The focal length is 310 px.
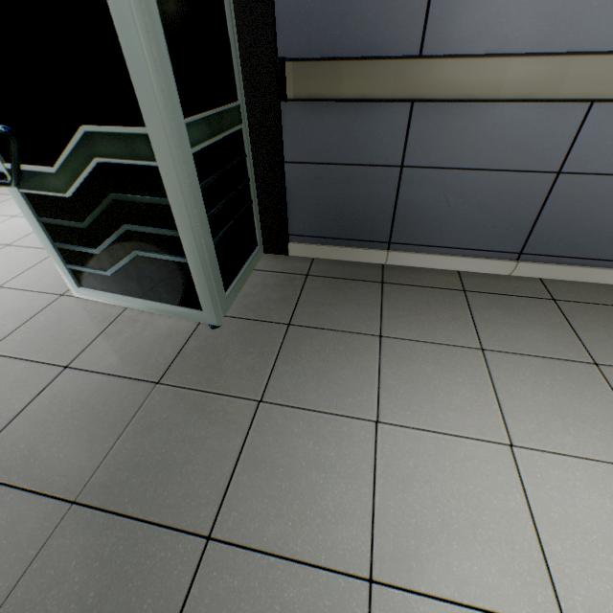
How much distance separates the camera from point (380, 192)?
1896 millimetres

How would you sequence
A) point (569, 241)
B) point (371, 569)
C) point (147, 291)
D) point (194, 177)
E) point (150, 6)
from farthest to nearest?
point (569, 241) > point (147, 291) > point (194, 177) > point (150, 6) > point (371, 569)

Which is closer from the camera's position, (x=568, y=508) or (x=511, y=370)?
(x=568, y=508)

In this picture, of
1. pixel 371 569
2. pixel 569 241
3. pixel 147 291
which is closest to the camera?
pixel 371 569

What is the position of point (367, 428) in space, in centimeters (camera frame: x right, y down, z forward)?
(24, 49, 123)

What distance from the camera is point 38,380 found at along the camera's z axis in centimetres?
145

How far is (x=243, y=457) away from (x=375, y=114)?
1.78 meters

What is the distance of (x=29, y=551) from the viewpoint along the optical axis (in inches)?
37.2

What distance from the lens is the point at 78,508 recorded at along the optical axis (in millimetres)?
1033

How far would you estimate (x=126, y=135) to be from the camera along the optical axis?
1.15 meters

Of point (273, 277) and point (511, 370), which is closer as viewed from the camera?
point (511, 370)

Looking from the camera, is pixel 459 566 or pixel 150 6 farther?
pixel 150 6

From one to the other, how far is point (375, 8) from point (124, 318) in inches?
79.4

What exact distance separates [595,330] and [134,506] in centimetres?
226

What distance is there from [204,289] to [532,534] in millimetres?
1565

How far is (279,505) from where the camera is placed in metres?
1.03

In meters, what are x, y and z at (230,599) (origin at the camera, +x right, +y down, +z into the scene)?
(-0.21, 0.81, 0.85)

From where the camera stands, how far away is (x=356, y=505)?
3.35 feet

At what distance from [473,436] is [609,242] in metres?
1.56

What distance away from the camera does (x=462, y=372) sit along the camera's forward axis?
1435 mm

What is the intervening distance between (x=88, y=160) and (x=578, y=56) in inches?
83.4

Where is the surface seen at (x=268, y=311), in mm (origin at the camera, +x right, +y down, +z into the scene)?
(-222, 31, 1799)

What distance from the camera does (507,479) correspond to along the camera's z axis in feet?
3.52
